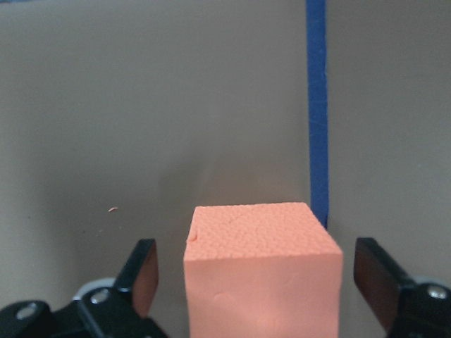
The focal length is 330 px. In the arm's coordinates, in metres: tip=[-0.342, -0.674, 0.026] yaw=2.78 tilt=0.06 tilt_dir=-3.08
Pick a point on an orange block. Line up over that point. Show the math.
Orange block: pixel (263, 264)
Where the gripper would land: (254, 247)
Error right in the image ≈ 0.000 m
Error up in the image ≈ 0.009 m, after correcting for the viewing angle (in raw pixels, the point is below the landing spot)
Image right, in the arm's axes = (cos(yaw), sin(yaw)) = (cos(2.78), sin(2.78)) = (-0.935, 0.354)
Image up, in the arm's axes = (-sin(yaw), cos(yaw)) = (-0.354, -0.935)
Move = error right × image right + error up × image up = 0.000 × (-0.935, 0.354) + 0.009 × (-0.354, -0.935) = (-0.003, -0.008) m
Goal = tip + move = (-0.342, -0.674) + (-0.003, -0.008) = (-0.345, -0.682) m
Distance to move = √((-0.003)² + (-0.008)²) = 0.009 m
Lined up before moving (within 0.02 m)? 0.009 < 0.02, so yes
